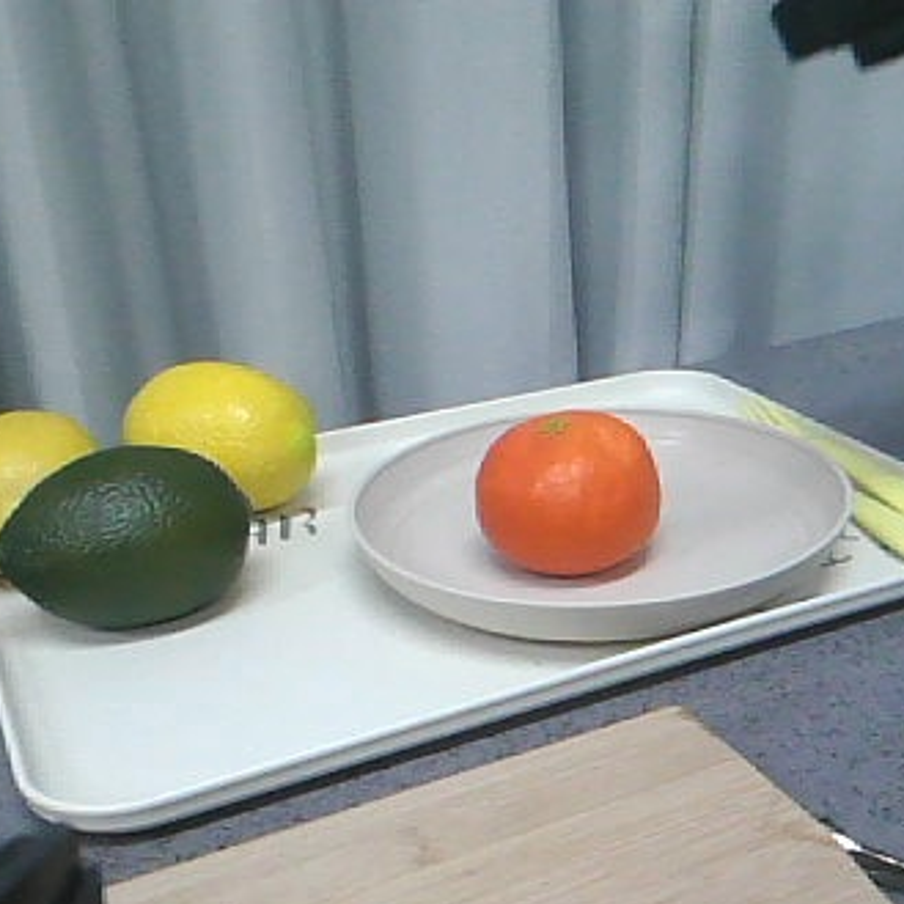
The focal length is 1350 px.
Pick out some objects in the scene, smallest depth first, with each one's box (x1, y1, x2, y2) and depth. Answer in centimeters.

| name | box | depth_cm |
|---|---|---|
| orange fruit | [475, 409, 662, 577] | 48.2 |
| yellow lemon | [124, 360, 316, 511] | 53.5 |
| light gray plate | [354, 409, 852, 643] | 57.2 |

